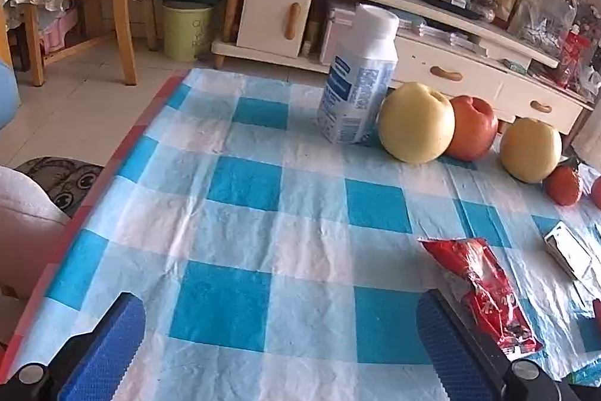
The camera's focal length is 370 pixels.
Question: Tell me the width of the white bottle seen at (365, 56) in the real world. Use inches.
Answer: 2.2 inches.

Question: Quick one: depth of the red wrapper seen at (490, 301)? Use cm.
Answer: 22.0 centimeters.

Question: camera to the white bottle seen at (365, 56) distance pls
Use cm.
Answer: 29.5 centimeters.

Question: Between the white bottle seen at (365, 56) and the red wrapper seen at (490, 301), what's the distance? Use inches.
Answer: 8.7 inches.

